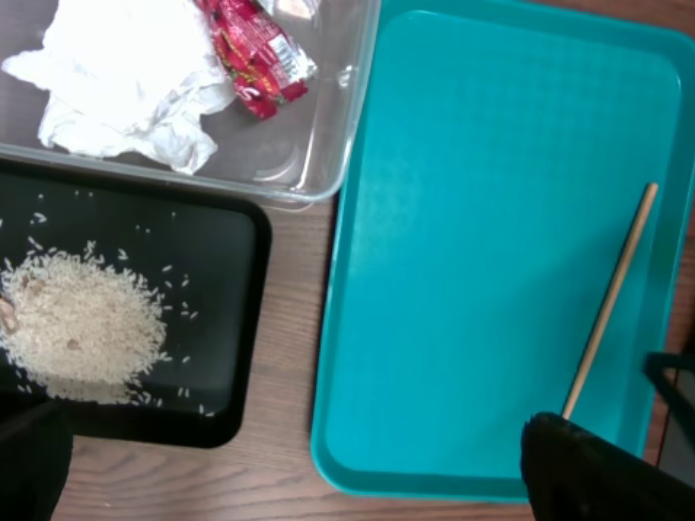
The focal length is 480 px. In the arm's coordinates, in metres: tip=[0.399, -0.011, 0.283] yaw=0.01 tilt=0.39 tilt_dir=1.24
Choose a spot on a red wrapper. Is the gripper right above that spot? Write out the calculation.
Red wrapper: at (270, 66)
Going straight down, the gripper lands at: (249, 275)
Error right in the image: about 0.014 m
Error up in the image: about 0.155 m
Image right, in the arm's axes = (cos(yaw), sin(yaw)) = (cos(0.01), sin(0.01)) = (1.000, 0.010)
Image up, in the arm's axes = (-sin(yaw), cos(yaw)) = (-0.010, 1.000)
Move = error right * image right + error up * image up = 0.014 * (1.000, 0.010) + 0.155 * (-0.010, 1.000) = (0.012, 0.155) m
Goal = tip + move = (0.399, -0.011) + (0.012, 0.155) = (0.411, 0.144) m
Distance to move = sqrt(0.012^2 + 0.155^2) = 0.155 m
Lined up (within 0.02 m)? 0.155 >= 0.02, so no
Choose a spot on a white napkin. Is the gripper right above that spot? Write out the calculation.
White napkin: at (127, 66)
Going straight down, the gripper lands at: (249, 275)
Error right in the image: about -0.086 m
Error up in the image: about 0.151 m
Image right, in the arm's axes = (cos(yaw), sin(yaw)) = (cos(0.01), sin(0.01)) = (1.000, 0.010)
Image up, in the arm's axes = (-sin(yaw), cos(yaw)) = (-0.010, 1.000)
Move = error right * image right + error up * image up = -0.086 * (1.000, 0.010) + 0.151 * (-0.010, 1.000) = (-0.088, 0.150) m
Goal = tip + move = (0.399, -0.011) + (-0.088, 0.150) = (0.311, 0.139) m
Distance to move = sqrt((-0.088)^2 + 0.150^2) = 0.174 m
Lined up (within 0.02 m)? 0.174 >= 0.02, so no
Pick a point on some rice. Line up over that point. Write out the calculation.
Rice: at (85, 341)
Going straight down, the gripper lands at: (249, 275)
Error right in the image: about -0.129 m
Error up in the image: about -0.052 m
Image right, in the arm's axes = (cos(yaw), sin(yaw)) = (cos(0.01), sin(0.01)) = (1.000, 0.010)
Image up, in the arm's axes = (-sin(yaw), cos(yaw)) = (-0.010, 1.000)
Move = error right * image right + error up * image up = -0.129 * (1.000, 0.010) + (-0.052) * (-0.010, 1.000) = (-0.128, -0.053) m
Goal = tip + move = (0.399, -0.011) + (-0.128, -0.053) = (0.271, -0.064) m
Distance to move = sqrt((-0.128)^2 + (-0.053)^2) = 0.139 m
Lined up before the move (within 0.02 m)? 0.139 >= 0.02, so no
